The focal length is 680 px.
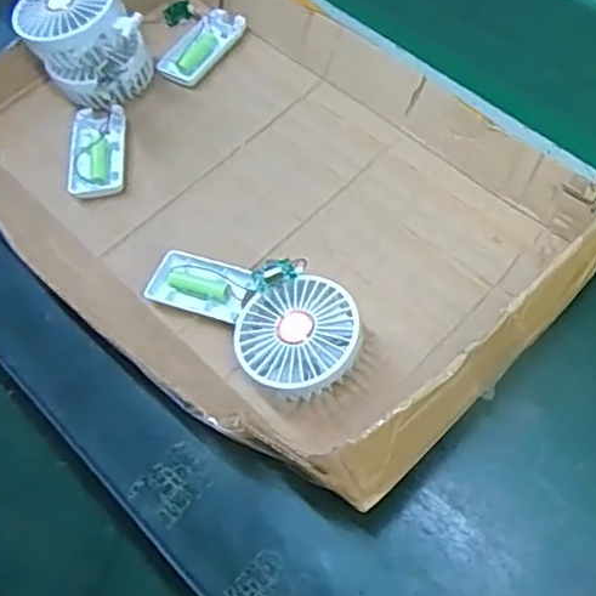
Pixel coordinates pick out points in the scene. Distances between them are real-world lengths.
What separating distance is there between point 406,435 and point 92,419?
260mm

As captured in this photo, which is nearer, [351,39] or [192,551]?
[192,551]

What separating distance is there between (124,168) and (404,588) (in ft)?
1.418

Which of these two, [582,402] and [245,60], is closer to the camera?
[582,402]

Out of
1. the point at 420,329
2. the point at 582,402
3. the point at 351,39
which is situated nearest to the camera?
the point at 582,402

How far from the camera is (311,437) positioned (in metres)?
0.500

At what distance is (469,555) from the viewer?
0.435m

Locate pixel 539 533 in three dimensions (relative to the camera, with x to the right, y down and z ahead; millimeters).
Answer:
(161, 157, 428)

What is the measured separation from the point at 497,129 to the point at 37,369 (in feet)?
1.346

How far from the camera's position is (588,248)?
456 millimetres

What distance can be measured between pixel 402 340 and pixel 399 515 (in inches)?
4.99

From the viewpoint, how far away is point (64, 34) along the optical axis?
0.637 meters

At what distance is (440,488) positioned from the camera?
45.9 centimetres

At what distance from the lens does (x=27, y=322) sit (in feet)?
1.963

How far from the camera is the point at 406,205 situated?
1.887 feet

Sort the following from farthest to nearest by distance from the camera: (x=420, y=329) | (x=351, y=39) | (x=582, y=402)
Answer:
(x=351, y=39), (x=420, y=329), (x=582, y=402)

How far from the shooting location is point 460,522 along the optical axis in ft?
1.463

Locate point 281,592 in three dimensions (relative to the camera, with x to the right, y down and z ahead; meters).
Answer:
(-0.006, 0.192, 0.459)

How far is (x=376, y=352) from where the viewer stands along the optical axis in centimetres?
51.2

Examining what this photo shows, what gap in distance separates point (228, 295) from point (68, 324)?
12.8cm

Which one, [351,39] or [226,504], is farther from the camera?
[351,39]

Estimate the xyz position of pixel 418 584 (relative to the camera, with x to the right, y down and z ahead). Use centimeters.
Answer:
(8.0, 18.7, 43.8)

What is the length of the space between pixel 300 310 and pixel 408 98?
9.19 inches
